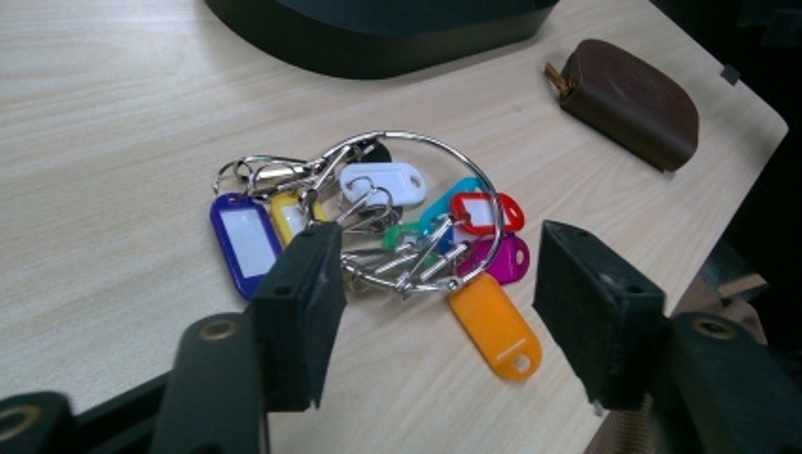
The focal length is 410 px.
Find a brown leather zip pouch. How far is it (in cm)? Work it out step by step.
Position in the image: (630, 99)
Edges: (567, 62), (697, 144)
Apparent size = √((697 − 567)² + (144 − 62)²) = 154 px
Actual size ≈ 10.7 cm
Distance = focal length × actual size ÷ apparent size = 410 × 10.7 ÷ 154 = 28.5 cm
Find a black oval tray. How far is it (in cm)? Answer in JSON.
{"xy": [379, 42], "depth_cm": 20.9}
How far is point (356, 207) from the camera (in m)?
0.170
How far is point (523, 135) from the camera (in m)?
0.259
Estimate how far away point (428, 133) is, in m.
0.227
